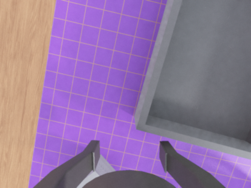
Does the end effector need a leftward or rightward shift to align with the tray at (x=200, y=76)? right
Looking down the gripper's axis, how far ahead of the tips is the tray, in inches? 1.2
